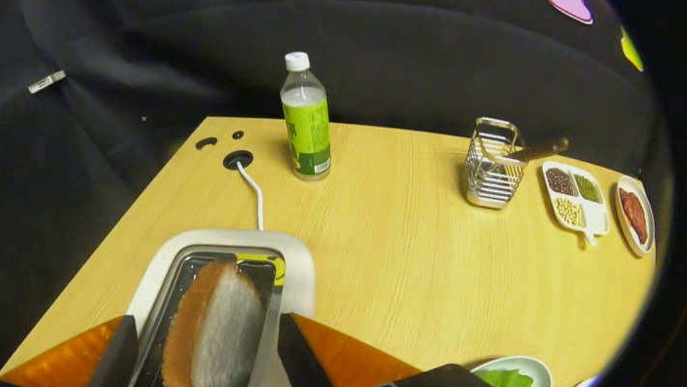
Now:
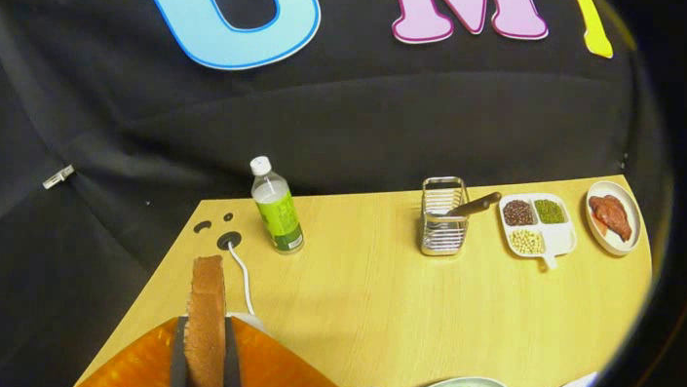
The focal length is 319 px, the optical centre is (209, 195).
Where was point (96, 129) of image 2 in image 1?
[98, 33]
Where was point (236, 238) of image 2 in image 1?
[246, 157]
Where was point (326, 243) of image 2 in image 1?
[356, 175]
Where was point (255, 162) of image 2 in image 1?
[291, 56]
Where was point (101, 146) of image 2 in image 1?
[100, 51]
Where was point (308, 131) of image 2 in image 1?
[345, 49]
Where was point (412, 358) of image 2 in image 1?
[460, 322]
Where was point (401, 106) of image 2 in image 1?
[450, 41]
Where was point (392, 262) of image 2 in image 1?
[433, 206]
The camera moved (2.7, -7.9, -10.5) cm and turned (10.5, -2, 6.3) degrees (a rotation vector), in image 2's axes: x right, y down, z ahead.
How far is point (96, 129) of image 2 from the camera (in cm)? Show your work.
Same point in image 1: (98, 33)
Lens distortion: too large to triangulate
Depth by eye ≈ 81.1 cm
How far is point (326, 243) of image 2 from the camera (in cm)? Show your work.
Same point in image 1: (356, 175)
Lens distortion: too large to triangulate
Depth by eye ≈ 54.9 cm
